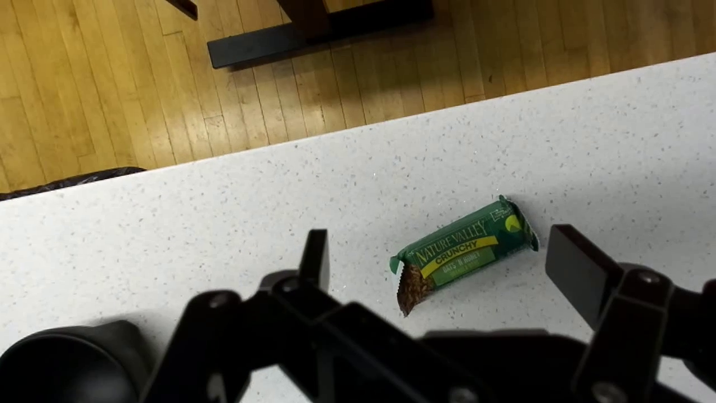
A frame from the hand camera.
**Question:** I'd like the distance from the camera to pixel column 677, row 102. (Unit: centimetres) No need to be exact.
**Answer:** 34 centimetres

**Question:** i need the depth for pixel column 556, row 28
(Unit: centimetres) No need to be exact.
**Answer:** 118 centimetres

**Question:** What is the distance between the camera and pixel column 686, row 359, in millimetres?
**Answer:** 116 millimetres

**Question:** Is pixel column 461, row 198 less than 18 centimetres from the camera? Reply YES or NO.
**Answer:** NO

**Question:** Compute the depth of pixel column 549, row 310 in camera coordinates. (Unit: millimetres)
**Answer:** 356 millimetres

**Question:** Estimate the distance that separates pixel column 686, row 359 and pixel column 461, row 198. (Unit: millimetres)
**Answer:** 237 millimetres

